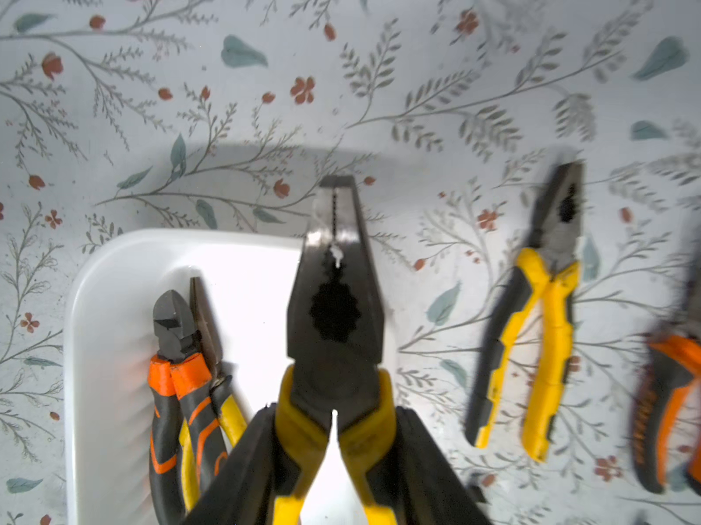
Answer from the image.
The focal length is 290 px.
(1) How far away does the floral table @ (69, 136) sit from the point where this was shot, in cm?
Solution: 19.3cm.
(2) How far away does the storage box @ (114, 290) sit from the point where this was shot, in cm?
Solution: 15.3cm.
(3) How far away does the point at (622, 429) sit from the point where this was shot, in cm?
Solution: 20.8cm.
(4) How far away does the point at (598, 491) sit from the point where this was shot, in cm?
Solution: 21.3cm.
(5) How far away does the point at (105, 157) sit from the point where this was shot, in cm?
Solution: 19.4cm.
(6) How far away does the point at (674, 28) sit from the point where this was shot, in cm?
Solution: 18.0cm.
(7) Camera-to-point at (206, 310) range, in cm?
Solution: 19.9cm.
